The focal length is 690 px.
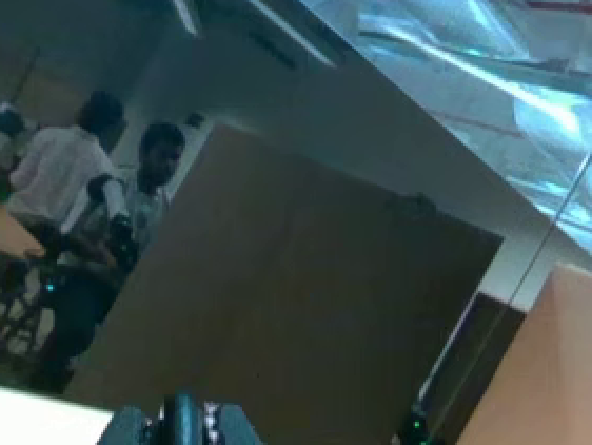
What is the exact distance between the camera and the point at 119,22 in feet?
1.980

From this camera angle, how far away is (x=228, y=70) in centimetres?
70.3

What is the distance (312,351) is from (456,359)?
27.0 cm

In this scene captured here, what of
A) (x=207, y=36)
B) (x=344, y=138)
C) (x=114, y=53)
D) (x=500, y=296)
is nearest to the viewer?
(x=114, y=53)

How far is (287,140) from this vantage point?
2.588 ft

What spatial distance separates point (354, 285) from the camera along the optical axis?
3.115 feet

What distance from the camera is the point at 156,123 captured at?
26.11 inches

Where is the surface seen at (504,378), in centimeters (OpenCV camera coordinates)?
(28.4, 21.7, 102.2)

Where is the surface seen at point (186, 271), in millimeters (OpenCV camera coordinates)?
(-122, 53, 749)

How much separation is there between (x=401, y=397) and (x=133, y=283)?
0.550 m

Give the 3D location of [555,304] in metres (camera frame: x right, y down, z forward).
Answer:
(0.345, 0.111, 1.005)

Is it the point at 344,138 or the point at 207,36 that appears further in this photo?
the point at 344,138

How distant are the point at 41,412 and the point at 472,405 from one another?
67.8 centimetres

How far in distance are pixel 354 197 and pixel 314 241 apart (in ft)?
0.258

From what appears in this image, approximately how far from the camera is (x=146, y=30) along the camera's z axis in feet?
2.050

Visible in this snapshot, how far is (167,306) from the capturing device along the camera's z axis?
2.446 ft

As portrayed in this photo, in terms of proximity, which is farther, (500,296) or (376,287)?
(500,296)

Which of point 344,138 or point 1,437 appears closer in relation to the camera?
point 1,437

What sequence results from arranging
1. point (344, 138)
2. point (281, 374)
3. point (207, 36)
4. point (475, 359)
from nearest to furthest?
point (207, 36), point (344, 138), point (281, 374), point (475, 359)

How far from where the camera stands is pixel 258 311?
0.842m

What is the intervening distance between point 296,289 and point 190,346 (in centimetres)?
16.1

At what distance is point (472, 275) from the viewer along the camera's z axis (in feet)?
3.700

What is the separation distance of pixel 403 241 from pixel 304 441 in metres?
0.311
